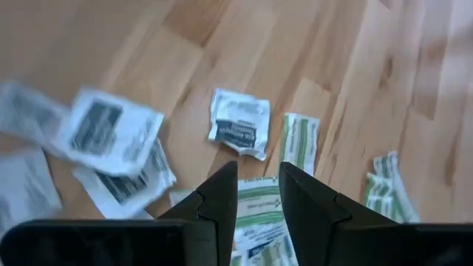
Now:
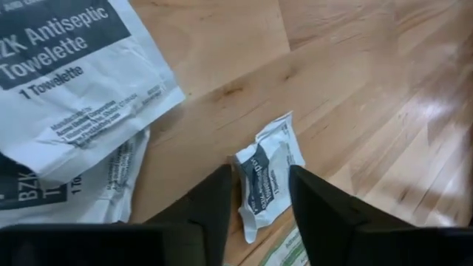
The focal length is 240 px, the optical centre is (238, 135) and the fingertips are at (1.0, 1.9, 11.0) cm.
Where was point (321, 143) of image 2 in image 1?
[267, 79]
